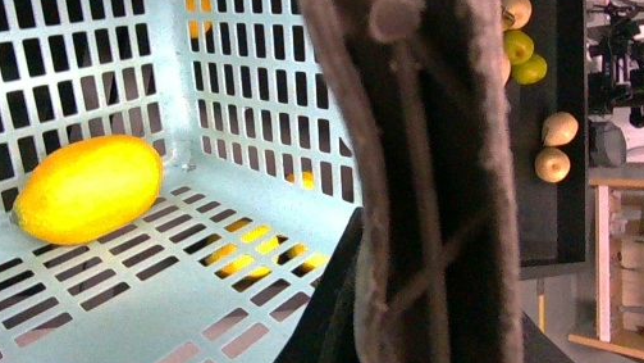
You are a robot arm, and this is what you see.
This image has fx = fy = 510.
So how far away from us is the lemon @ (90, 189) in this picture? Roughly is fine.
28 cm
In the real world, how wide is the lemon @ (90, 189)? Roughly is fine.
5 cm
